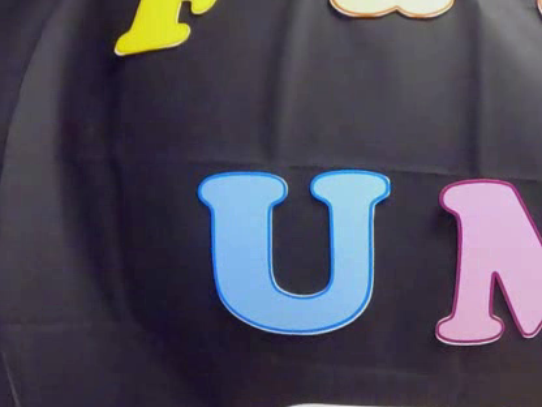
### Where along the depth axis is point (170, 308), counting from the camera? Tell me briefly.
Close to 30.4 in.

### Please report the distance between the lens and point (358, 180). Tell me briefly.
I'd say 26.3 in.

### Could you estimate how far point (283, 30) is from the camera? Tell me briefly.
It's about 29.0 in away.

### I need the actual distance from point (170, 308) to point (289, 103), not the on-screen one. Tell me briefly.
About 19.0 in, straight-line.

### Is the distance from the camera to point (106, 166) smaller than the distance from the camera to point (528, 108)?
no

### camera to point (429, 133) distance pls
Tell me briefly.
Roughly 25.4 in from the viewpoint.

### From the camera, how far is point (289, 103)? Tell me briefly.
About 28.3 in.

